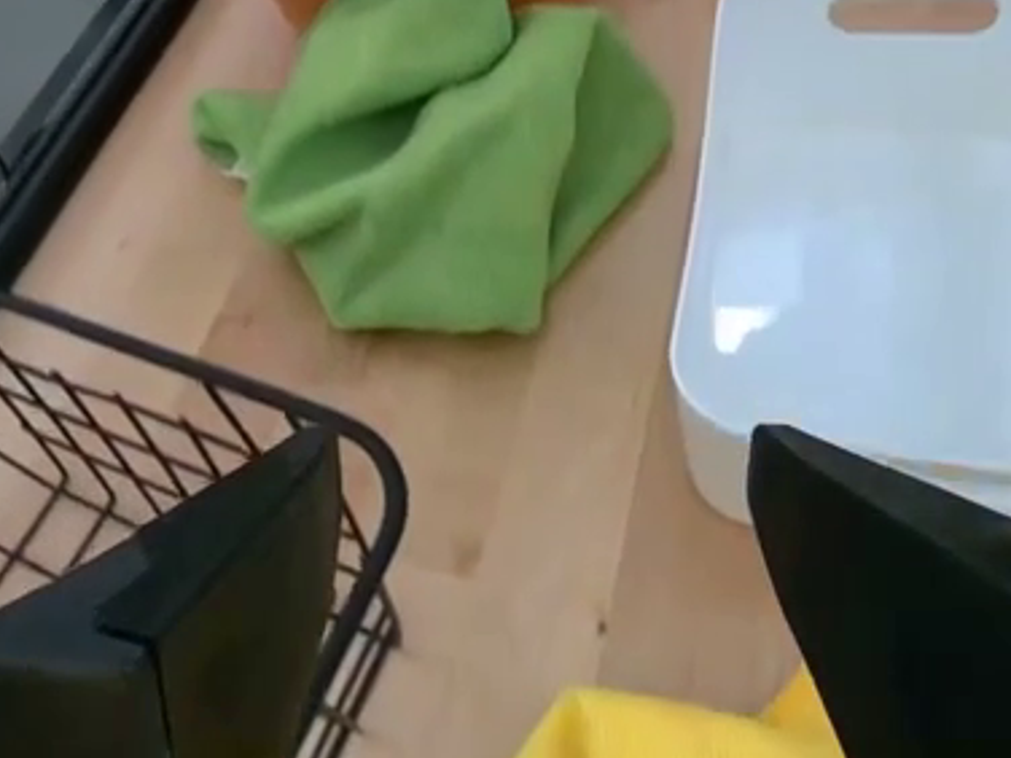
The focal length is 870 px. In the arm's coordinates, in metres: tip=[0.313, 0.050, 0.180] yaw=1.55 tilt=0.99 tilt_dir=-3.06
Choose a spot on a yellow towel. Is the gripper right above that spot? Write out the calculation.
Yellow towel: at (622, 748)
Where the gripper would land: (594, 748)
Gap right in the picture: about 0.007 m
Gap up in the picture: about -0.001 m
Picture right, in the arm's axes = (cos(yaw), sin(yaw)) = (cos(1.55), sin(1.55)) = (0.021, 1.000)
Picture up, in the arm's axes = (-sin(yaw), cos(yaw)) = (-1.000, 0.021)
Move = gap right * picture right + gap up * picture up = 0.007 * (0.021, 1.000) + (-0.001) * (-1.000, 0.021) = (0.001, 0.007) m
Goal = tip + move = (0.313, 0.050) + (0.001, 0.007) = (0.314, 0.057) m
Distance to move = sqrt(0.001^2 + 0.007^2) = 0.007 m
Lined up (within 0.02 m)? 0.007 < 0.02, so yes
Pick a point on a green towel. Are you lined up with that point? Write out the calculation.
Green towel: at (461, 135)
Where the gripper would land: (594, 748)
Gap right in the picture: about -0.030 m
Gap up in the picture: about 0.207 m
Picture right, in the arm's axes = (cos(yaw), sin(yaw)) = (cos(1.55), sin(1.55)) = (0.021, 1.000)
Picture up, in the arm's axes = (-sin(yaw), cos(yaw)) = (-1.000, 0.021)
Move = gap right * picture right + gap up * picture up = -0.030 * (0.021, 1.000) + 0.207 * (-1.000, 0.021) = (-0.208, -0.026) m
Goal = tip + move = (0.313, 0.050) + (-0.208, -0.026) = (0.105, 0.024) m
Distance to move = sqrt((-0.208)^2 + (-0.026)^2) = 0.210 m
Lined up (within 0.02 m)? 0.210 >= 0.02, so no
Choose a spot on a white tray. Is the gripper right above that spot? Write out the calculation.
White tray: at (920, 294)
Where the gripper would land: (594, 748)
Gap right in the picture: about 0.136 m
Gap up in the picture: about 0.155 m
Picture right, in the arm's axes = (cos(yaw), sin(yaw)) = (cos(1.55), sin(1.55)) = (0.021, 1.000)
Picture up, in the arm's axes = (-sin(yaw), cos(yaw)) = (-1.000, 0.021)
Move = gap right * picture right + gap up * picture up = 0.136 * (0.021, 1.000) + 0.155 * (-1.000, 0.021) = (-0.152, 0.139) m
Goal = tip + move = (0.313, 0.050) + (-0.152, 0.139) = (0.161, 0.189) m
Distance to move = sqrt((-0.152)^2 + 0.139^2) = 0.206 m
Lined up (within 0.02 m)? 0.206 >= 0.02, so no
